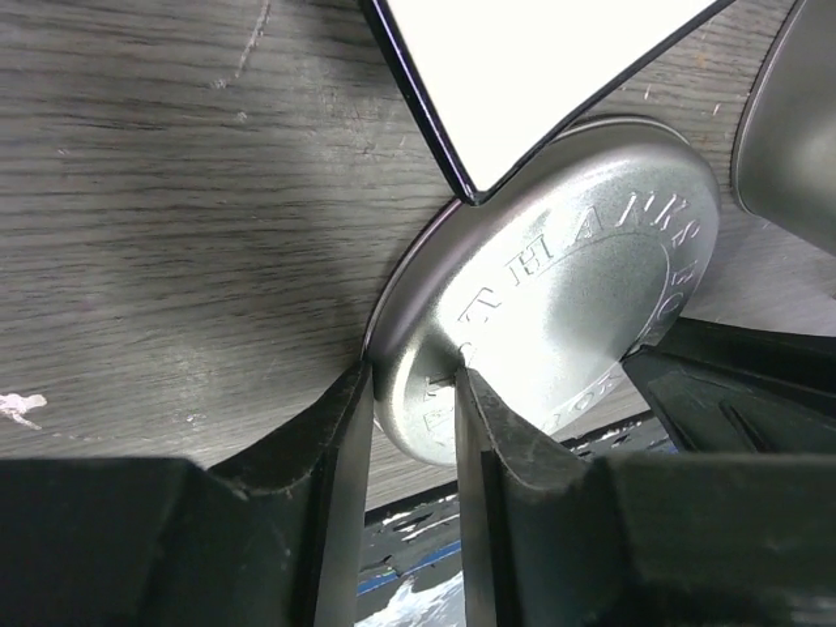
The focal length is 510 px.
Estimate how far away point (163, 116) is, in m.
0.084
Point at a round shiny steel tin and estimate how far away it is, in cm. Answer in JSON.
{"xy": [538, 284], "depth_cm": 14.2}
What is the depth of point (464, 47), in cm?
7.7
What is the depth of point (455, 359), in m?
0.146
